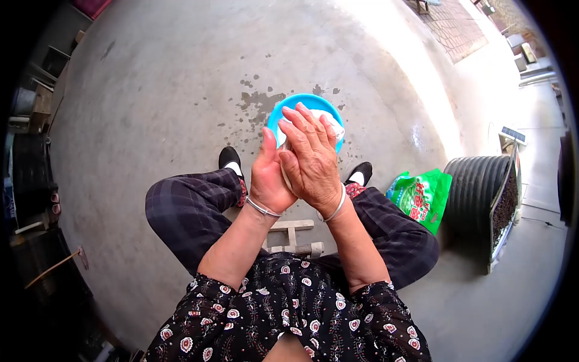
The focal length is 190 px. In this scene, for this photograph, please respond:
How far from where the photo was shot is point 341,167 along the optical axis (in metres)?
0.732

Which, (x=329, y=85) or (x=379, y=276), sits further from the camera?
(x=329, y=85)

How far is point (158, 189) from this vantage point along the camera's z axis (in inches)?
9.88

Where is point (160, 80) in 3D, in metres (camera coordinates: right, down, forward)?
(-0.603, -0.466, 0.627)

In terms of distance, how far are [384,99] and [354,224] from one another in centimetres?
70.2

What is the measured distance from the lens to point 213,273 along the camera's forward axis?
0.269 meters

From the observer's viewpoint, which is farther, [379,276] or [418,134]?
[418,134]

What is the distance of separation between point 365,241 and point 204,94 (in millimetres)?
761

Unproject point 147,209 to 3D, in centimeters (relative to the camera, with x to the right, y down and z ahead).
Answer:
(-24.0, 5.1, 24.7)

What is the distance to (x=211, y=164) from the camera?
0.685 meters

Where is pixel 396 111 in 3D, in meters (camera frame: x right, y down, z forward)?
(0.497, -0.315, 0.717)

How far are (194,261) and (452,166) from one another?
45.98 inches

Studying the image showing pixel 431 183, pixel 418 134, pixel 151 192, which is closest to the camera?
pixel 151 192

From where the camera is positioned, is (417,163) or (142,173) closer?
(142,173)

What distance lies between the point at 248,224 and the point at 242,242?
31 mm

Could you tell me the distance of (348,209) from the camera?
272mm

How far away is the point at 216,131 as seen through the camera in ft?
2.235

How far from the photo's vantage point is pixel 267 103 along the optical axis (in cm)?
68.1

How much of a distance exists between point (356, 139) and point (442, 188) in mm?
400

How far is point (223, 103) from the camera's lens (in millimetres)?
668

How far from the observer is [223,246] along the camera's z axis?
10.80 inches

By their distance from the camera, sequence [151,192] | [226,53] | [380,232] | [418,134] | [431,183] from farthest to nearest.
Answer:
1. [418,134]
2. [226,53]
3. [431,183]
4. [380,232]
5. [151,192]

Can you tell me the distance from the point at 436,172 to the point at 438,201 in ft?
0.363
